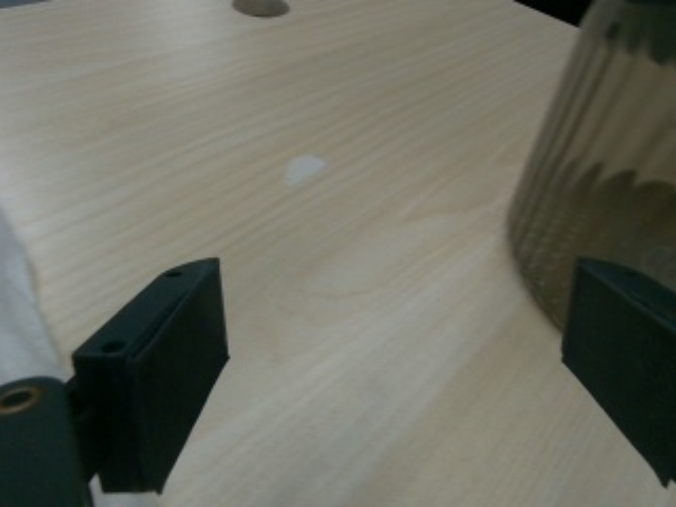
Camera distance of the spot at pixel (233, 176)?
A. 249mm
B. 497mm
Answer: A
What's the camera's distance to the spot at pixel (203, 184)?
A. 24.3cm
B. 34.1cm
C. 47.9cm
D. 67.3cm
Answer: A
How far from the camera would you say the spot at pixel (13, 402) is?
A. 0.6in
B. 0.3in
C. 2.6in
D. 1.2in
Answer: C
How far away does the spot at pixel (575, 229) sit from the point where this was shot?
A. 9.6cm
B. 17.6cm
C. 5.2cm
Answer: B
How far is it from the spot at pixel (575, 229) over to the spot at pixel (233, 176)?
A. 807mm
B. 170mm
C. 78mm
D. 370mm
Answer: B
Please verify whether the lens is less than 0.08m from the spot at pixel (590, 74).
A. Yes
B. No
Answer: B
